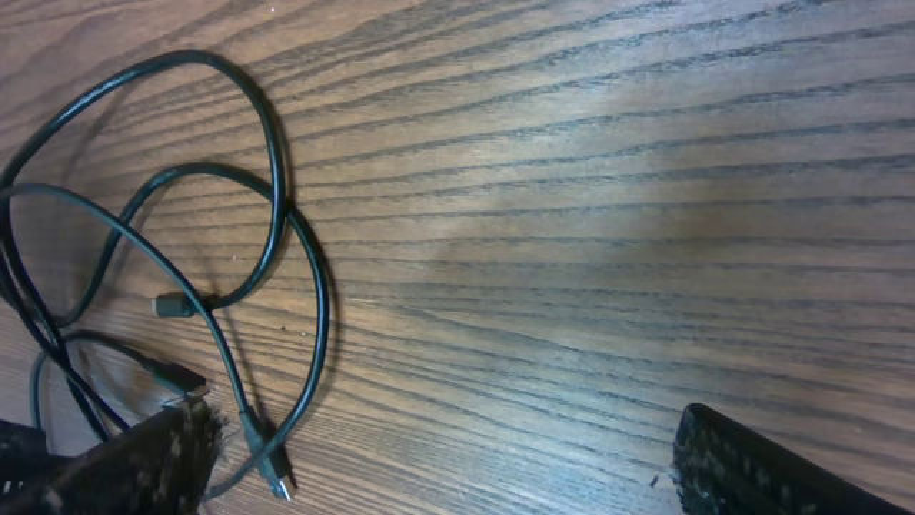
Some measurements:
Prompt: To center the plug located at [275, 467] on the gripper's axis, what sideways and vertical motion is required? [inches]
Response: Left 3.4 inches, down 4.4 inches.

Prompt: Approach-axis distance from fingertips to the plug located at [275, 467], please. [inches]
Response: Around 3.4 inches.

